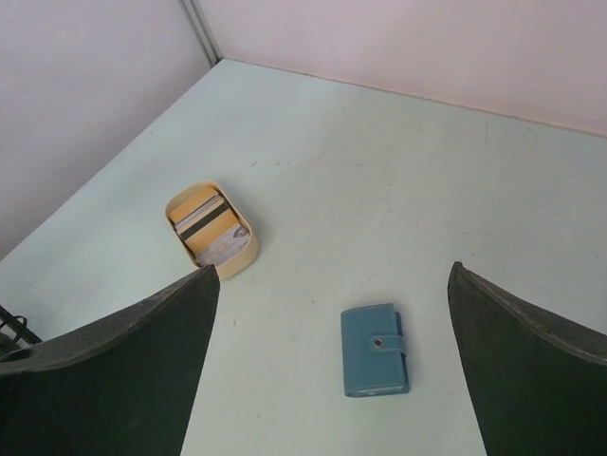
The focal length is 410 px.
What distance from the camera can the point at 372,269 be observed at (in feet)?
1.901

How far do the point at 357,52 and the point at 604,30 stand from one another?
412mm

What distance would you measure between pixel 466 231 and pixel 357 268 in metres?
0.166

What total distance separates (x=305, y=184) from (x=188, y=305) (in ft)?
1.957

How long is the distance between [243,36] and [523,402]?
3.294ft

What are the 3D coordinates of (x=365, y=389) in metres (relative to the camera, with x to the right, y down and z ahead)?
(0.072, 0.186, 0.464)

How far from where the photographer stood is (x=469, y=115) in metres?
0.705

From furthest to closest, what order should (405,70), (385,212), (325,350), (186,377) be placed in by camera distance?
1. (405,70)
2. (385,212)
3. (325,350)
4. (186,377)

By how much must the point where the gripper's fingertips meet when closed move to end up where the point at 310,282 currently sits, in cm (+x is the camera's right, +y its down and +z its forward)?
(0.1, 6.2, 44.3)

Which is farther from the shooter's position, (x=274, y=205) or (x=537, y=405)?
(x=274, y=205)

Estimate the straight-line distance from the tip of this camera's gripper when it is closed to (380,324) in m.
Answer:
0.376

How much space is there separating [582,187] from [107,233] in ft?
2.587

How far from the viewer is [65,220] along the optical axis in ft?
2.676

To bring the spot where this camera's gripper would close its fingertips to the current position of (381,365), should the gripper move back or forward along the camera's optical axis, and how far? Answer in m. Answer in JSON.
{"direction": "forward", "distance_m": 0.322}

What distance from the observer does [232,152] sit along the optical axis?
0.808 meters

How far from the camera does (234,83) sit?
953mm

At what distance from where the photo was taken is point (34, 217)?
87.5 cm

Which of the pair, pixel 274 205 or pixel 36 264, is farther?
pixel 36 264

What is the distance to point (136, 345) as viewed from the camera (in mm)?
89

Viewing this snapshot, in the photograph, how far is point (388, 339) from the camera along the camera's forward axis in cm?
48.4

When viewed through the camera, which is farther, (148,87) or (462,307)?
(148,87)

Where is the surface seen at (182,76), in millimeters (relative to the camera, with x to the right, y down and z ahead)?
(-297, -374, 1034)

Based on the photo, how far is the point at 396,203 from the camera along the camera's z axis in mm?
633

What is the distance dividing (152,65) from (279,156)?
1.404ft

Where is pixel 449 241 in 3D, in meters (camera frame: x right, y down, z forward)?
(0.209, 0.020, 0.571)

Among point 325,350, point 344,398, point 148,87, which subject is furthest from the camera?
point 148,87

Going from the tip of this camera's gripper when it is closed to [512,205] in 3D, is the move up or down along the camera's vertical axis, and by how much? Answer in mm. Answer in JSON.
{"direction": "up", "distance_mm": 50}
